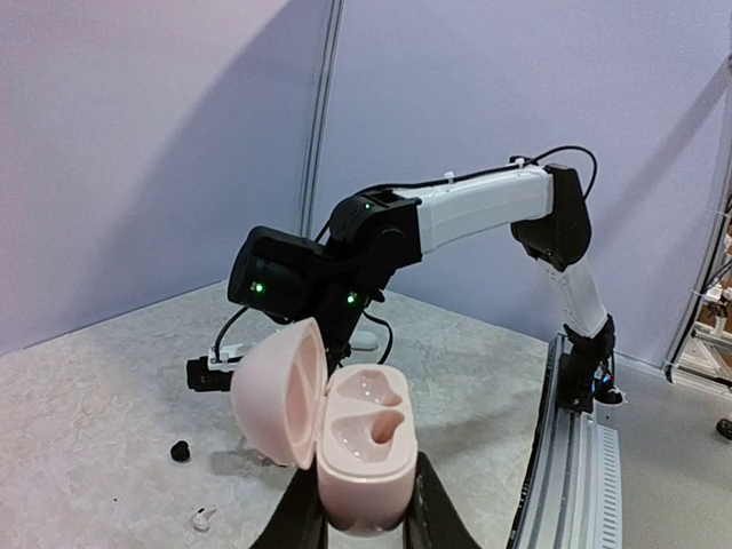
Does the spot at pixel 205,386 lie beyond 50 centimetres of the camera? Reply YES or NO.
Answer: NO
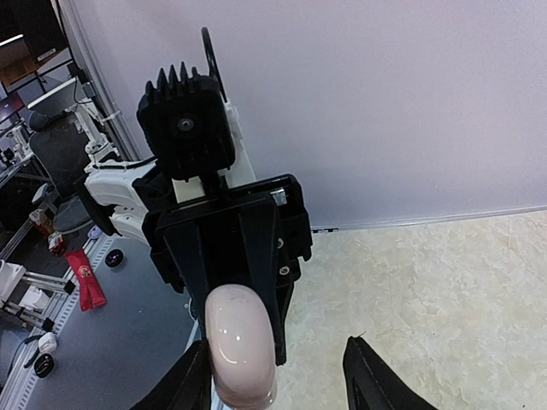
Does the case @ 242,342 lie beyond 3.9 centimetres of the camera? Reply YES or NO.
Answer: YES
